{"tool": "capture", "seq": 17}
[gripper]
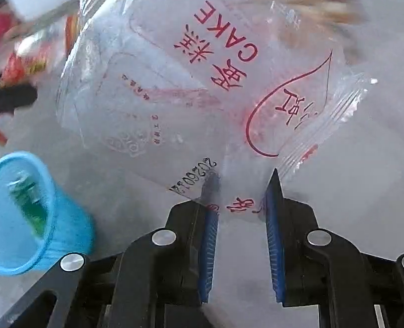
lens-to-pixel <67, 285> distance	2.6 in
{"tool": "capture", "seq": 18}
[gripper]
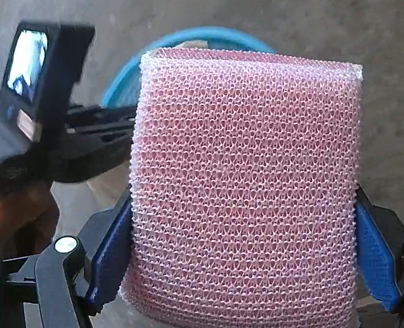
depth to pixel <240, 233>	4.3 in
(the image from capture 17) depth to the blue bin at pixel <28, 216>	22.8 in
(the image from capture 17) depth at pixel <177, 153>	3.9 in
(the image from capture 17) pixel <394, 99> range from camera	7.6 in
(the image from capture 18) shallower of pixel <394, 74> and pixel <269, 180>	pixel <269, 180>
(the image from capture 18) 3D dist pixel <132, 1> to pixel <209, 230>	27.1 in
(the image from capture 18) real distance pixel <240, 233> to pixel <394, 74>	18.6 in
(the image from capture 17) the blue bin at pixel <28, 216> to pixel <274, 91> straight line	25.3 in
